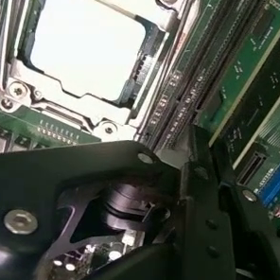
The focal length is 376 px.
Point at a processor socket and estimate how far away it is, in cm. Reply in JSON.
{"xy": [85, 38], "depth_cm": 16.1}
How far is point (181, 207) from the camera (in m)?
0.104
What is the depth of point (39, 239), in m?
0.072
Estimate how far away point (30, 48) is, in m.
0.166
